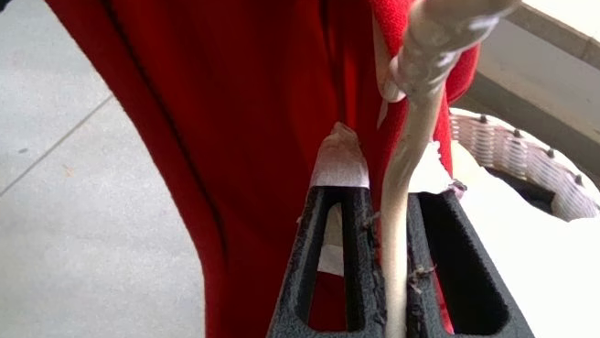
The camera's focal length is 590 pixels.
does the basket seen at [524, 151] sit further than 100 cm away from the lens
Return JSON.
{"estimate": false}

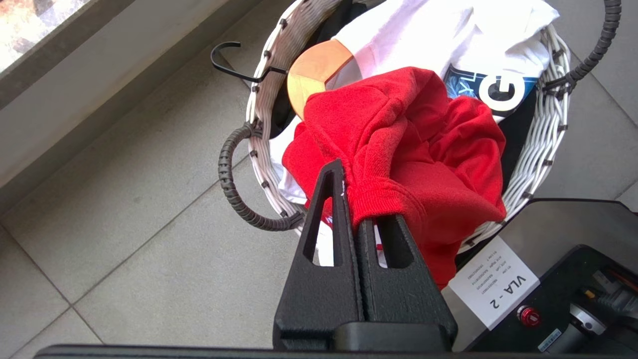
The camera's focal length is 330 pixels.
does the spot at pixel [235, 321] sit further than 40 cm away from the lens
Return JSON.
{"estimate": true}

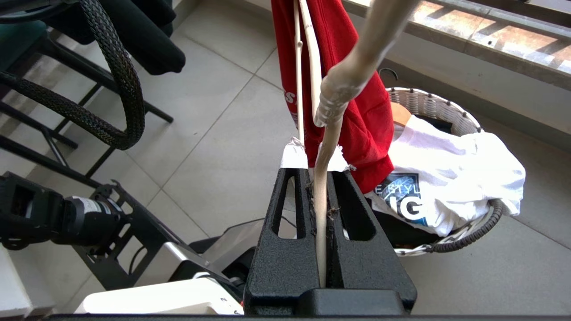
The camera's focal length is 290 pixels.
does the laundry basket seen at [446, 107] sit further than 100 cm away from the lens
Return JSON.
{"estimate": false}

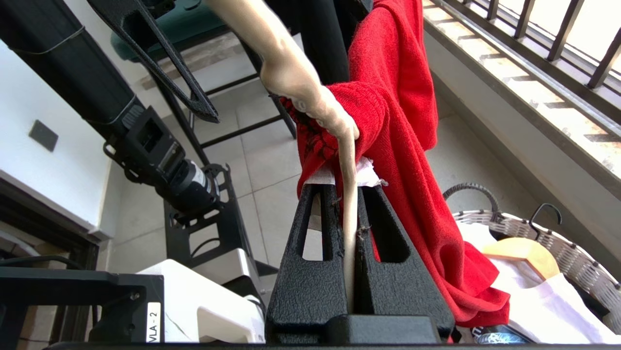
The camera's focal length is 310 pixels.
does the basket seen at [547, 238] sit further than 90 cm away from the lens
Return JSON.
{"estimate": false}

